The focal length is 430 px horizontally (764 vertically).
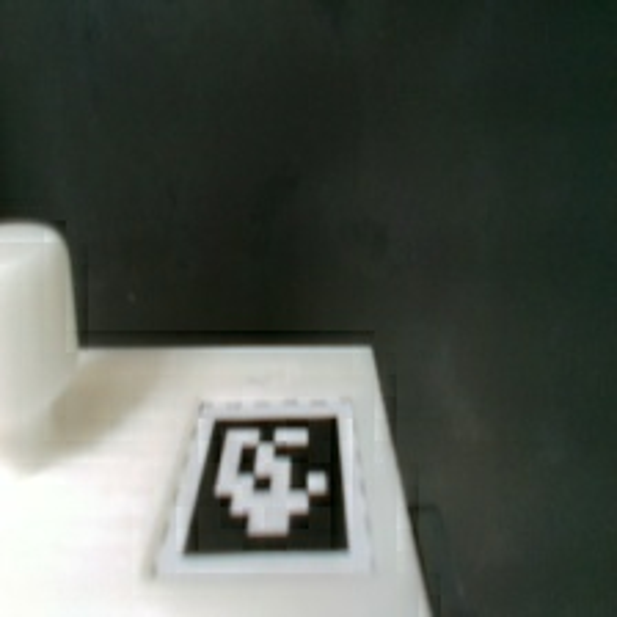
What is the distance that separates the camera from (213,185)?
0.408 ft

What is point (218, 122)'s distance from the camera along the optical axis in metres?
0.121

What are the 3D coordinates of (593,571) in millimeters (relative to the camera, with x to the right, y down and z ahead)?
(96, 51, 148)

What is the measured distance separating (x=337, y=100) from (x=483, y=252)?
49mm

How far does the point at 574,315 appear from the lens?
5.14 inches

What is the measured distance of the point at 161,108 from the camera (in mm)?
120

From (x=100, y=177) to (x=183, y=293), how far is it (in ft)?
0.095

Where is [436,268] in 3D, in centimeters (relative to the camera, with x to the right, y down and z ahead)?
(3.7, -0.6, 12.8)

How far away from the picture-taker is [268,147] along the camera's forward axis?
0.122 meters

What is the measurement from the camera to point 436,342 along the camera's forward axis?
133 mm

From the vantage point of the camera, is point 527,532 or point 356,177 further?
point 527,532

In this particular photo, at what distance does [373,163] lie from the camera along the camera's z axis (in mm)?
123

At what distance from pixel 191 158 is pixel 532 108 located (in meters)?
0.095

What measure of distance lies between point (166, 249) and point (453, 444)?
9.5 cm

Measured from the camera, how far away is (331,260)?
0.420 ft

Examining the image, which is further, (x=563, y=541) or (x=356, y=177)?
(x=563, y=541)

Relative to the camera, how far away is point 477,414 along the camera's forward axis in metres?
0.137

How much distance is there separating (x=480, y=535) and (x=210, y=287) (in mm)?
100

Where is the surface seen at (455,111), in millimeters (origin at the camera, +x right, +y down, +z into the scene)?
(39, -30, 120)

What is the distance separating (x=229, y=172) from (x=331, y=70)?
33mm

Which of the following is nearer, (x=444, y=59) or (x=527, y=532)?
(x=444, y=59)
